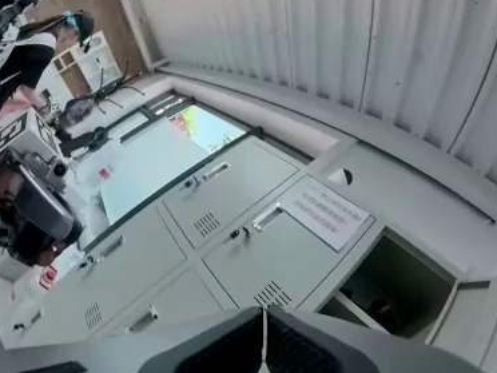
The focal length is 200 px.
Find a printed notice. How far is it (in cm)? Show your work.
Location: (326, 213)
Edge pixels: (292, 186), (358, 237)
Apparent size = √((358 - 292)² + (237 - 186)²) = 83 px
Physical size ≈ 24.7 cm
Depth = focal length × physical size / apparent size = 200 × 24.7 / 83 = 59.5 cm
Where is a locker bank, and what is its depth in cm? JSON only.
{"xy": [225, 233], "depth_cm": 56.3}
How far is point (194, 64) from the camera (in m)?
3.021
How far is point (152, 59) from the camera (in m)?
3.632
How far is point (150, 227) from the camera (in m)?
0.610
